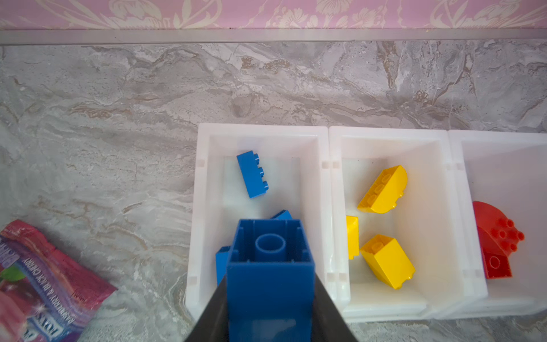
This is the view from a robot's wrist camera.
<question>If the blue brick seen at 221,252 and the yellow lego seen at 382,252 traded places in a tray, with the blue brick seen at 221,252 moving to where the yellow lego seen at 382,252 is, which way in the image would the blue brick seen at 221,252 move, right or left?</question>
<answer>right</answer>
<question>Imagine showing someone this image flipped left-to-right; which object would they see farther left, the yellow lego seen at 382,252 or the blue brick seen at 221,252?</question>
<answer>the yellow lego</answer>
